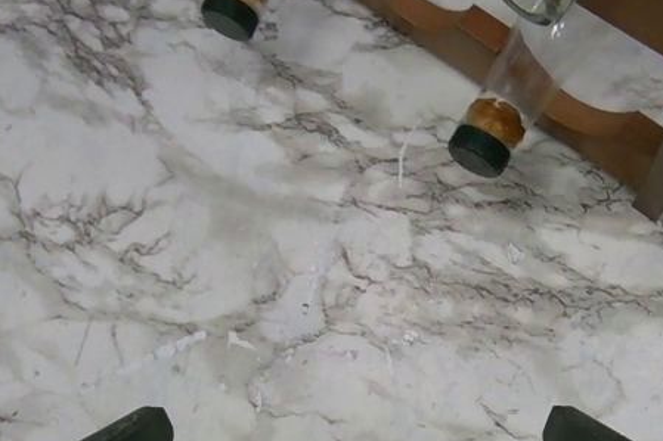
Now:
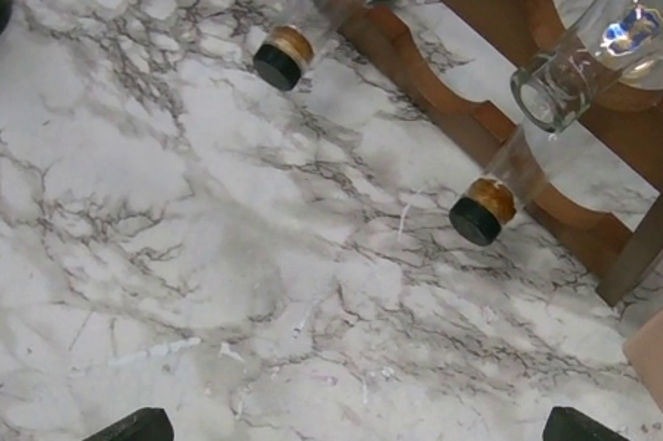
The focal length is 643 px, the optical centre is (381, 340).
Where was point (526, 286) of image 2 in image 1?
[551, 214]
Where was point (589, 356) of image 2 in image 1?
[636, 282]
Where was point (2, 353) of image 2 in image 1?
[10, 379]
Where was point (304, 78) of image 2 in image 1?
[267, 23]
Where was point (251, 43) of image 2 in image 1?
out of view
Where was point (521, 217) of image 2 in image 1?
[534, 135]
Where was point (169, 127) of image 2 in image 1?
[134, 107]
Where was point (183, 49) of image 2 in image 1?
[134, 17]
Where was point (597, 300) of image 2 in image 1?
[636, 215]
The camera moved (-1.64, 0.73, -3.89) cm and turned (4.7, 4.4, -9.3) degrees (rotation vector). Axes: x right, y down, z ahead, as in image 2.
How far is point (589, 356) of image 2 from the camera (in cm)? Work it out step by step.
Same point in image 1: (636, 282)
Lens distortion: small
Corrected for the turn = (636, 282) rotated by (-4.7, -4.4, 9.3) degrees = (582, 372)
Parallax in y = 372 - 356 = 16 px
Pixels from centre = 372 - 340 = 32 px
Depth = (focal length * move down - pixels from centre * move ahead) / parallax = (643 * 0.73 - 32 * (-3.89)) / 16 = (469.39 - (-124.48)) / 16 = 593.87 / 16 = 37.1 cm
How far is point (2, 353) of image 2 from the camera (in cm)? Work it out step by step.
Same point in image 1: (10, 379)
Lens distortion: small
Corrected for the turn = (10, 379) rotated by (-4.7, -4.4, 9.3) degrees = (-67, 367)
Parallax in x = -67 - 2 = -69 px
Pixels from centre = -67 - 381 = -448 px
Depth = (focal length * move right - pixels from centre * move ahead) / parallax = (643 * (-1.64) - (-448) * (-3.89)) / (-69) = (-1054.52 - 1742.72) / (-69) = -2797.24 / (-69) = 40.5 cm
